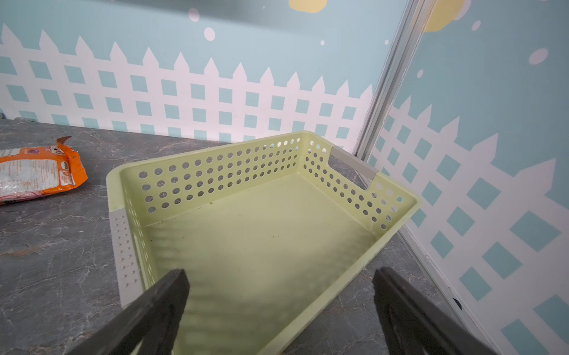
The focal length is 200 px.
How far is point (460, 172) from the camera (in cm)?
30.3
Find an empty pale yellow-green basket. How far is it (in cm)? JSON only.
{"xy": [246, 233], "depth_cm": 26.3}
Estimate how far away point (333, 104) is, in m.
0.488
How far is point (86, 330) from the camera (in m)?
0.163
